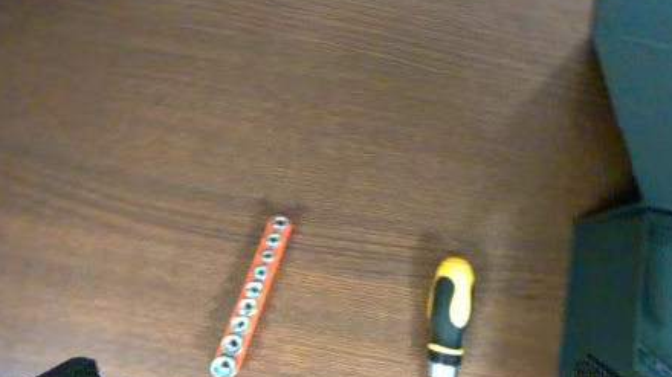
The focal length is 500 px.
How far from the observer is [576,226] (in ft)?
1.267

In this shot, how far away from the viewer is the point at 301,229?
1.234 ft

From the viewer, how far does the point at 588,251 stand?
36.3 cm

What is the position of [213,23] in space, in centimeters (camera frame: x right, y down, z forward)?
(-10.0, -13.3, 40.7)

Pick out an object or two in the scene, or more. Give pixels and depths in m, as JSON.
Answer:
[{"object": "orange socket rail", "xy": [254, 298], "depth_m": 0.349}, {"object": "yellow-black screwdriver", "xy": [448, 318], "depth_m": 0.341}]

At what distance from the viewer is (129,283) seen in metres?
0.361

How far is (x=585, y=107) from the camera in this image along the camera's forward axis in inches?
16.17

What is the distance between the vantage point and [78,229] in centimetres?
36.7

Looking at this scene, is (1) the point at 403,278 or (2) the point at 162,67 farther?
(2) the point at 162,67

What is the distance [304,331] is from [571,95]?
11.43 inches

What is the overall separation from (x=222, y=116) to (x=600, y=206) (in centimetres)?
31.0

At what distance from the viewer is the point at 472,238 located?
0.382m

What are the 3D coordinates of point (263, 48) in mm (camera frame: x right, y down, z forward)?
(-59, -113, 405)

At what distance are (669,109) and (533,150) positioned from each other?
0.101m

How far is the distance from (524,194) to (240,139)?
22.8 centimetres

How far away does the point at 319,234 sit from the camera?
37.6cm

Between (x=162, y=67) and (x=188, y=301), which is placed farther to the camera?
(x=162, y=67)
